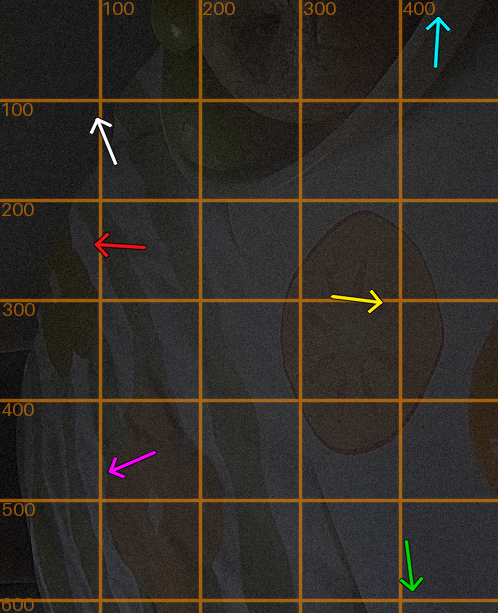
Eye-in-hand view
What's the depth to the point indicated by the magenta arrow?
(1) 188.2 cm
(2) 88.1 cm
2
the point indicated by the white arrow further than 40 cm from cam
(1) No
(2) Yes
2
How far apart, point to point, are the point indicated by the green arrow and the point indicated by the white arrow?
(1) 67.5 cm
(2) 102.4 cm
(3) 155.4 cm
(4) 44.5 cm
2
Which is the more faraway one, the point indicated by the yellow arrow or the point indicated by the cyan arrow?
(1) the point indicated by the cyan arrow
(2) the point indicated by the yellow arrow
2
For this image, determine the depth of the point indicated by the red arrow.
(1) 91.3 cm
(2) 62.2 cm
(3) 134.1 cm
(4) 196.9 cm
1
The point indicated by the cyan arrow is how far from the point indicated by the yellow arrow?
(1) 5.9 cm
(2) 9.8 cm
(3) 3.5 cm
2
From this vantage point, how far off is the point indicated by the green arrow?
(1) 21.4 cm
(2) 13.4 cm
1
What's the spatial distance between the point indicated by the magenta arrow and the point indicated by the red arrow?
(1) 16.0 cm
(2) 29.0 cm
2
